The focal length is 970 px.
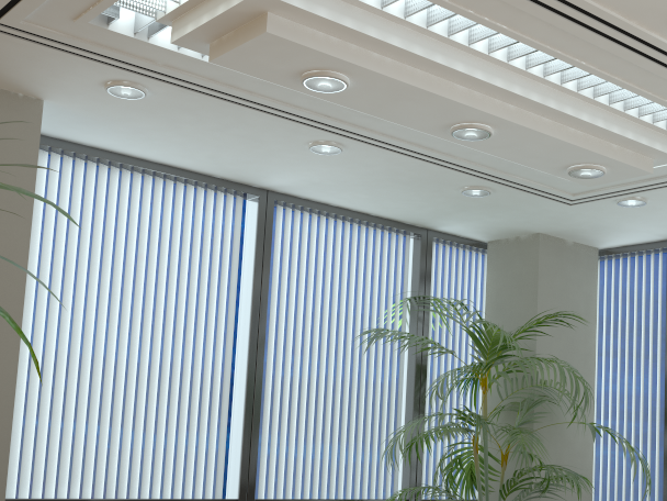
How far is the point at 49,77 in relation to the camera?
5237mm

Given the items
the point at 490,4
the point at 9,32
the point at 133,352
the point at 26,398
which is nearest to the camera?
the point at 490,4

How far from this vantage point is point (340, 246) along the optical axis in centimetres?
780

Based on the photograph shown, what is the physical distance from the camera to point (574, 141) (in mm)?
5155

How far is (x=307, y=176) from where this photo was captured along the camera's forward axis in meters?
6.81

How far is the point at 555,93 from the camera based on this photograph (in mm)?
4898

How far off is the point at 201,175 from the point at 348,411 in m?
2.21

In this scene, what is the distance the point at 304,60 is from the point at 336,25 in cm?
25

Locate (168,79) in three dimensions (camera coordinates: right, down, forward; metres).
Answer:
(-0.84, -0.87, 5.10)

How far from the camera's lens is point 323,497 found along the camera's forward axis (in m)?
7.34

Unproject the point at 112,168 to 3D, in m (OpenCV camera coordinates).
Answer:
(-1.48, -0.54, 6.62)

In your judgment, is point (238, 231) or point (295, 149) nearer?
point (295, 149)

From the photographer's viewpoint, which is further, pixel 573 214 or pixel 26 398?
pixel 573 214

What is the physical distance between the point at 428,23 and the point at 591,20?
701mm

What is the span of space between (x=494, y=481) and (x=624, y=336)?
5.73ft

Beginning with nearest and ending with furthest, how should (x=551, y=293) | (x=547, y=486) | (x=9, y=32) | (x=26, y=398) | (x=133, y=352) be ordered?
1. (x=9, y=32)
2. (x=26, y=398)
3. (x=133, y=352)
4. (x=547, y=486)
5. (x=551, y=293)

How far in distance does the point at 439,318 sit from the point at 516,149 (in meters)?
3.26

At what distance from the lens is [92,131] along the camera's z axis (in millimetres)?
6114

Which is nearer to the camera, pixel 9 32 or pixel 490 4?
pixel 490 4

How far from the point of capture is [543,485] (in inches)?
284

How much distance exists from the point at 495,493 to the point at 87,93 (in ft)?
15.4

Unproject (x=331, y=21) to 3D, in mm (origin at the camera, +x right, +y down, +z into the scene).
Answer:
(-4, -936, 4066)

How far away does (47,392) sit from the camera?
20.3 ft
